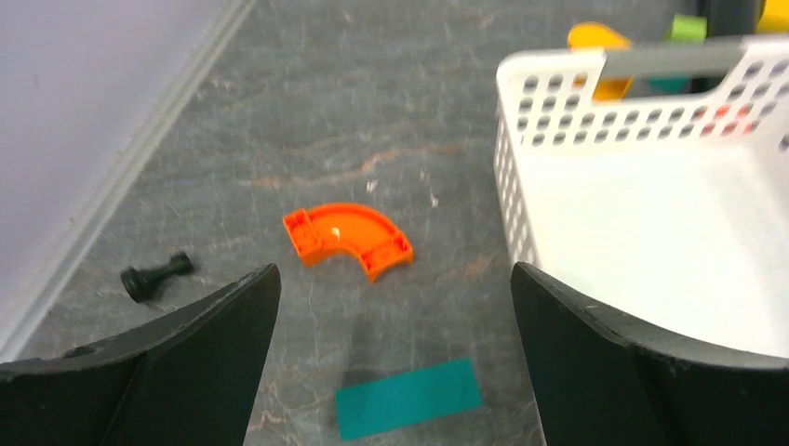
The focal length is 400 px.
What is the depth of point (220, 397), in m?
0.10
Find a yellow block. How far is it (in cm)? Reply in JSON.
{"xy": [590, 34], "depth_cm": 31.9}
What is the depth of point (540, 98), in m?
0.25
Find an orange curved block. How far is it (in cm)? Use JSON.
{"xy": [341, 228], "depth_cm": 26.6}
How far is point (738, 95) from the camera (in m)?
0.25
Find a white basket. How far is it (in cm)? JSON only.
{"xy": [642, 183], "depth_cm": 28.2}
